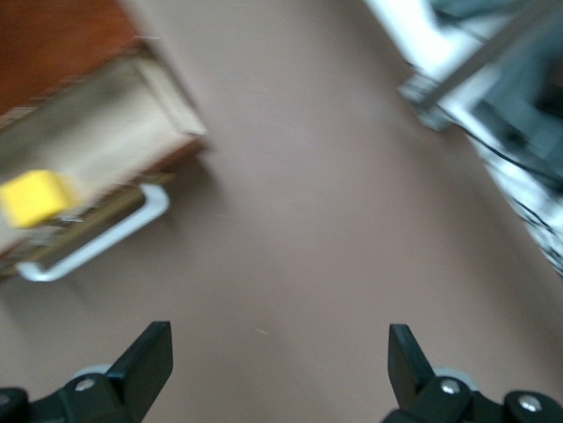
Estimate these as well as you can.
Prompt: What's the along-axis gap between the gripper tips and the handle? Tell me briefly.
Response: 27.7 centimeters in the pointing direction.

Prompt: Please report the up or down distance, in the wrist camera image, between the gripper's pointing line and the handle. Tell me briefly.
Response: Approximately 1.9 centimeters up.

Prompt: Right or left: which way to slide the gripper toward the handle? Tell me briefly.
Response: Left for the handle.

